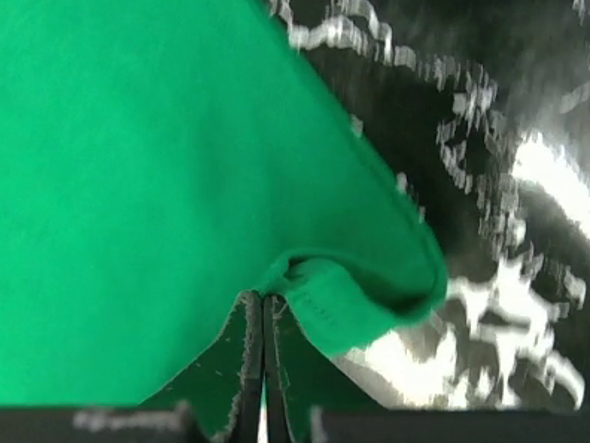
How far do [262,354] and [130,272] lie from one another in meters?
0.16

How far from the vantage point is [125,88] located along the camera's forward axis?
0.23 m

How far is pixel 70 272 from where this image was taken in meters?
0.26

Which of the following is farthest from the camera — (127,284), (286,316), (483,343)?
(127,284)

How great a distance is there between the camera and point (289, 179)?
0.22m

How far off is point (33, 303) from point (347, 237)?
0.16 meters

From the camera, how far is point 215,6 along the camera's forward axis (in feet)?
0.69

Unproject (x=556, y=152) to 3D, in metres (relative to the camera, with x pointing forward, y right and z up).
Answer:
(0.191, 0.084, 0.022)

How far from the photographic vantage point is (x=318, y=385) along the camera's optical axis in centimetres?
8.8

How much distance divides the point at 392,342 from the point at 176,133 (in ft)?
0.38

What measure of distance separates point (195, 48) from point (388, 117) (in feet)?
0.25

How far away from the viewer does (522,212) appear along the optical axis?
20.0cm

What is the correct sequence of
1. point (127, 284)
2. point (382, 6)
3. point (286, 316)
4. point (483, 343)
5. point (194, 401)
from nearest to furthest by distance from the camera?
point (194, 401) < point (286, 316) < point (382, 6) < point (483, 343) < point (127, 284)

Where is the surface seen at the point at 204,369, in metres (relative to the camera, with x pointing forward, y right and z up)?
(0.095, -0.015, -0.024)

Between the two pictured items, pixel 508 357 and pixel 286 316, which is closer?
pixel 286 316

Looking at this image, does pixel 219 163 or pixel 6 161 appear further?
pixel 6 161

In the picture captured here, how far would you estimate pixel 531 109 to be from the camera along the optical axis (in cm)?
19.0

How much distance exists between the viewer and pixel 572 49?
18.3 cm

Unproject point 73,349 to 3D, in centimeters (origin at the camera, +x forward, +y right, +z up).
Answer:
(27.5, -10.7, -6.2)

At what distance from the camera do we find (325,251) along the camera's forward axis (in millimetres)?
221

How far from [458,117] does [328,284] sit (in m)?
0.07

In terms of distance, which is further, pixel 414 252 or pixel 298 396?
pixel 414 252

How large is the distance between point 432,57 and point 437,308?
3.50 inches
